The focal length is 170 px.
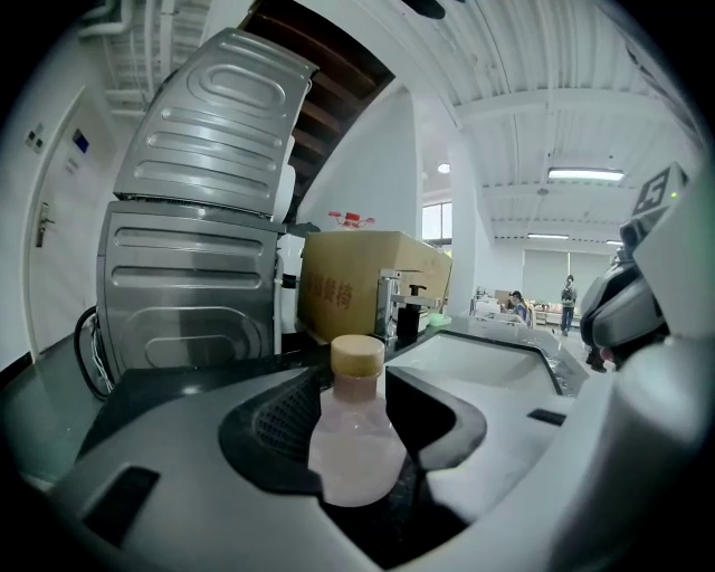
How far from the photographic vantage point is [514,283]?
4.270 meters

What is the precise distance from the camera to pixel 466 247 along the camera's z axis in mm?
1488

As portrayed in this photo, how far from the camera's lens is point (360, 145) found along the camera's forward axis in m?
1.314

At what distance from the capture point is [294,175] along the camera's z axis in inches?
21.62

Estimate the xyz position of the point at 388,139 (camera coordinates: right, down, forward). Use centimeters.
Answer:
(25.6, -121.1, 111.8)

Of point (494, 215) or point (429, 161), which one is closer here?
point (429, 161)

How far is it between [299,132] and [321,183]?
23.22 inches

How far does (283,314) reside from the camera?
112.2 cm

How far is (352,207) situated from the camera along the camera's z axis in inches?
54.38

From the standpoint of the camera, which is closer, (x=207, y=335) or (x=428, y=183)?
(x=207, y=335)

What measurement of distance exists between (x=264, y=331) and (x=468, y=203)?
2003 millimetres

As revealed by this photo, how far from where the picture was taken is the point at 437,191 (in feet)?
10.527

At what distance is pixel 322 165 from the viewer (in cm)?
161.4

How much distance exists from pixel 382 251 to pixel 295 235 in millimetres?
886

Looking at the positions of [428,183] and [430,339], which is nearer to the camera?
[430,339]

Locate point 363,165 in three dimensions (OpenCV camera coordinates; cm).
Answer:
(5.8, -104.9, 128.9)

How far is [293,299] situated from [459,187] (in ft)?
6.499

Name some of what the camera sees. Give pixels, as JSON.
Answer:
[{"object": "steel washing machine", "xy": [191, 278]}, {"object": "bottle", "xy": [355, 441]}]
